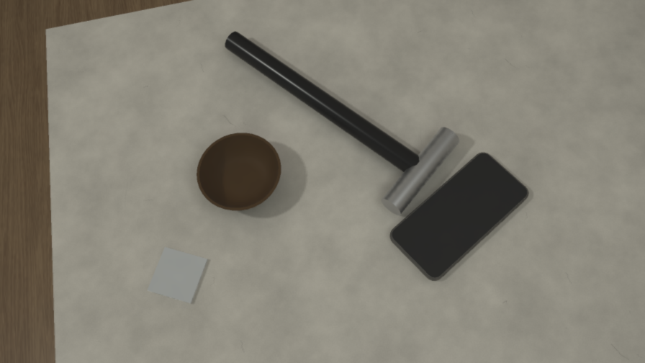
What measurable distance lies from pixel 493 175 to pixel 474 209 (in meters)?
0.047

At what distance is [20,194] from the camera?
156.2cm

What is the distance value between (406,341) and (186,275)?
0.242 metres

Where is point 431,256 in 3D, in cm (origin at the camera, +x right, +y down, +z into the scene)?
(11.5, 7.9, 67.4)

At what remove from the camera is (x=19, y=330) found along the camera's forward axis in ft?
4.691

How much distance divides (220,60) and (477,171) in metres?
0.341

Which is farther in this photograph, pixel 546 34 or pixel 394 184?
pixel 546 34

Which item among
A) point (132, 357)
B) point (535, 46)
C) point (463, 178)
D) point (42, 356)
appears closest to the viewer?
point (132, 357)

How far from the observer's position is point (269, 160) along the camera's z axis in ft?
2.368

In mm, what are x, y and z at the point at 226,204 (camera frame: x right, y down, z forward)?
(-106, 25, 704)

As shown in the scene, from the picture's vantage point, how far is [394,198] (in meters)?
0.682

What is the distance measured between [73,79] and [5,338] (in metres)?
0.883

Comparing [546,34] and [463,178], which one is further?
[546,34]

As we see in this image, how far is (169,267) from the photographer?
2.265ft

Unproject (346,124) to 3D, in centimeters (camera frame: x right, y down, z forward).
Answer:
(2.7, -6.5, 72.6)

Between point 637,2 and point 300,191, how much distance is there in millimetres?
483

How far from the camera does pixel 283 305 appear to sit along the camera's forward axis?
26.42 inches

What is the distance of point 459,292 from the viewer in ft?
2.183

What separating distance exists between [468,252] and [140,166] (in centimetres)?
38.6

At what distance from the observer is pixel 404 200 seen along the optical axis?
68.5cm

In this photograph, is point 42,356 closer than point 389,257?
No

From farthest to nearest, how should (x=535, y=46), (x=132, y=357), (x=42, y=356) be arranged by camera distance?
(x=42, y=356) > (x=535, y=46) > (x=132, y=357)

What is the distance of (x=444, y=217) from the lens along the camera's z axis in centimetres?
69.0
